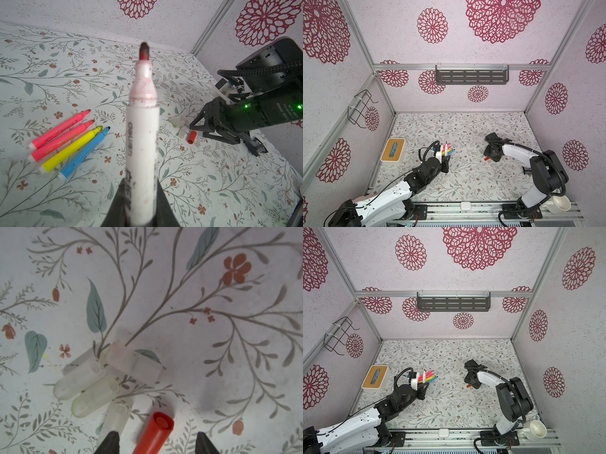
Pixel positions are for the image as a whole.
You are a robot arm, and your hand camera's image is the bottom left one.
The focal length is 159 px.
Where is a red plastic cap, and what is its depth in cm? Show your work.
Pixel: (151, 441)
Opposite edges: (140, 436), (161, 447)
Apparent size = √((161 - 140)² + (447 - 436)²) = 24 px
Real size ≈ 1.6 cm
Distance = focal length × real size / apparent size = 159 × 1.6 / 24 = 10.6 cm
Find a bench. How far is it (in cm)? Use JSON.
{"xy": [275, 384], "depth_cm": 9.8}
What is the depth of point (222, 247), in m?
0.088
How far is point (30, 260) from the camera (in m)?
0.109
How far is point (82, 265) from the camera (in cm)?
10.4
